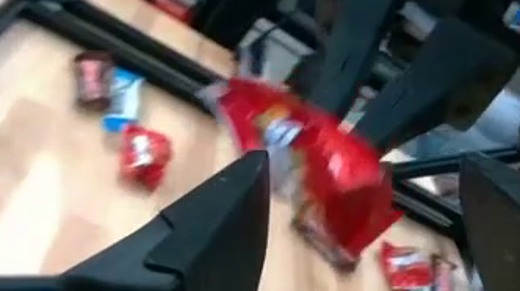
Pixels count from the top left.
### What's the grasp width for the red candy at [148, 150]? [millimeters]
49 mm.

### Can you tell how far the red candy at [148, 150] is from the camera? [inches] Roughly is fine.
21 in.

